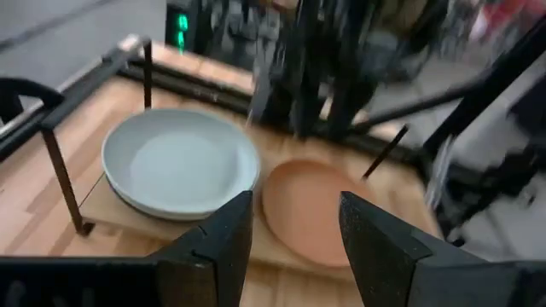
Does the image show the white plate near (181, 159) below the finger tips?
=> No.
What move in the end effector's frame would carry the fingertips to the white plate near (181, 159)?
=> Left 14.1 centimeters, down 7.9 centimeters, forward 26.0 centimeters.
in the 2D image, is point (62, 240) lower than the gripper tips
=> Yes.
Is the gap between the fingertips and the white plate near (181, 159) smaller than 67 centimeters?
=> Yes.
